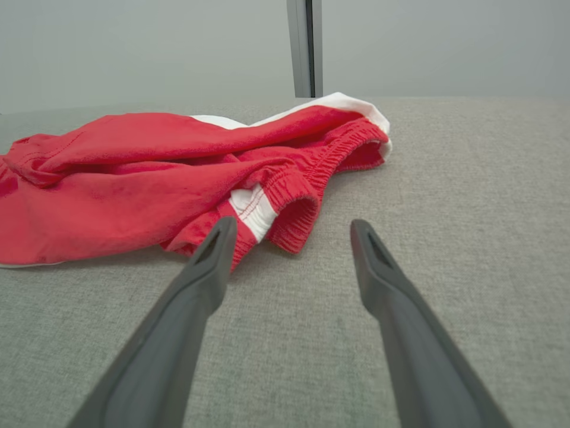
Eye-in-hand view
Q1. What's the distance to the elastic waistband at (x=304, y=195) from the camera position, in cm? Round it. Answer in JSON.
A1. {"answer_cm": 14}

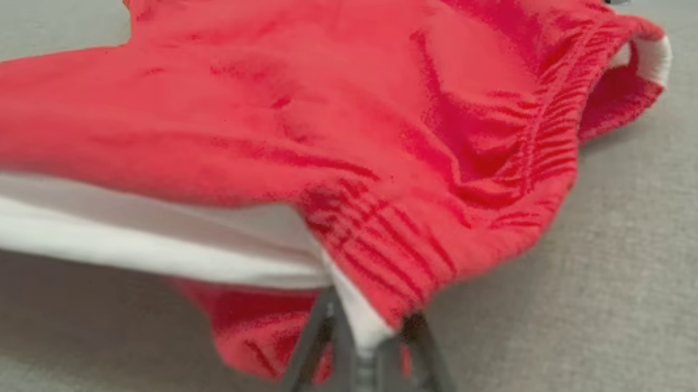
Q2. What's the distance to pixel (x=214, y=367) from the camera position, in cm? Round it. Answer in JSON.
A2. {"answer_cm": 17}

